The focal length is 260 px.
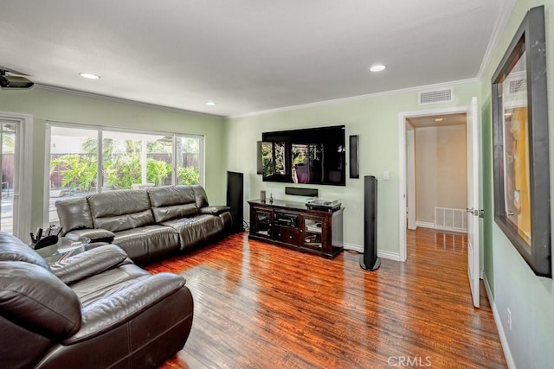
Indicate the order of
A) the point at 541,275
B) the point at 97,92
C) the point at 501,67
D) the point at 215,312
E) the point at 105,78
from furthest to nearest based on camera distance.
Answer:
the point at 97,92 → the point at 105,78 → the point at 215,312 → the point at 501,67 → the point at 541,275

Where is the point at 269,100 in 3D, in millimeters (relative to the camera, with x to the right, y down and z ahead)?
(-120, -1371, 4312)

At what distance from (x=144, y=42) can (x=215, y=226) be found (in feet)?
9.50

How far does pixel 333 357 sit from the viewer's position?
185 centimetres

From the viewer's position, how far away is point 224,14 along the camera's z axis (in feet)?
6.03

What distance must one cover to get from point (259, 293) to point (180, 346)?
1062 millimetres

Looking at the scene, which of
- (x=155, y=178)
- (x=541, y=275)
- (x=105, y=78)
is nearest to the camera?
(x=541, y=275)

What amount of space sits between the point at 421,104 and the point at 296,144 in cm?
194

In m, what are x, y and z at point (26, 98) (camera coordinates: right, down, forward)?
(-3.25, -1.12, 3.42)

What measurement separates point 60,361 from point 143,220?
305 centimetres

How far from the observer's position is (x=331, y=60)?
265cm

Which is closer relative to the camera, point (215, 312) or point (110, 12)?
point (110, 12)

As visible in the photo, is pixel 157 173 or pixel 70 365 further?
pixel 157 173

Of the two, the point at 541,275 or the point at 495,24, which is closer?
the point at 541,275

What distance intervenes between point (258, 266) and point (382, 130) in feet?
8.55

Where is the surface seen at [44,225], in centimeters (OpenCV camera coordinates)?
(-321, 57, 364)

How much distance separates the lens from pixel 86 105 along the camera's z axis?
13.0 ft

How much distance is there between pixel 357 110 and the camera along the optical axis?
4.03 meters

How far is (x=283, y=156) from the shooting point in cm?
475

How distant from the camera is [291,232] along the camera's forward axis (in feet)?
14.0

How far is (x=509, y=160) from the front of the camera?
162 cm

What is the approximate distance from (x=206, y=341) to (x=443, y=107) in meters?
3.71

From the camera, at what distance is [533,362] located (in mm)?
1305
